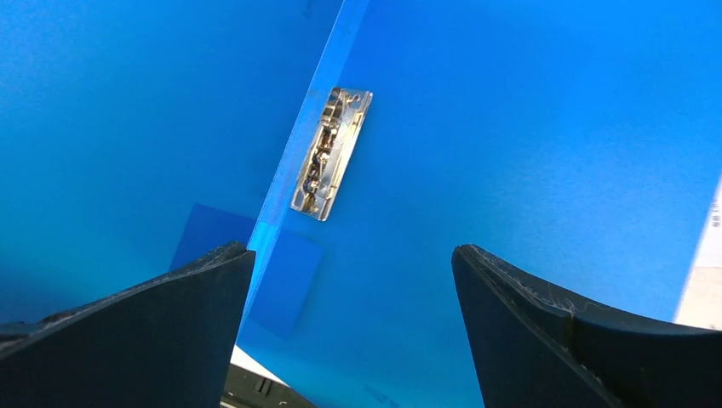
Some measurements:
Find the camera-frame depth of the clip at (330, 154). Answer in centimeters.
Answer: 28.0cm
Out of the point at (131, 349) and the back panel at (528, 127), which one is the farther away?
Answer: the back panel at (528, 127)
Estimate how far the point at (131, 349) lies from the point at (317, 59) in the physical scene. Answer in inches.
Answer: 10.3in
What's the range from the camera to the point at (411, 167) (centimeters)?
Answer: 28.1cm
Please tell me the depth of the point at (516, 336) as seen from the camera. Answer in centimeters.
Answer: 9.1cm
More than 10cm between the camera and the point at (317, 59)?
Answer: yes
